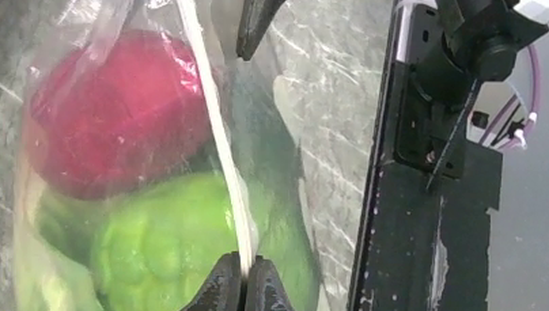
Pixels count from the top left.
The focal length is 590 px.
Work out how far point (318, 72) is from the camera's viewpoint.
574 millimeters
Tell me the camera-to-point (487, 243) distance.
529 millimeters
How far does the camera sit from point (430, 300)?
488 millimeters
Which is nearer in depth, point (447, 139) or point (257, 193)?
point (257, 193)
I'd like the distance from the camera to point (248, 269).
129 millimeters
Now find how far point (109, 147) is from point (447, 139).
441 millimeters
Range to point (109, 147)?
174 millimeters
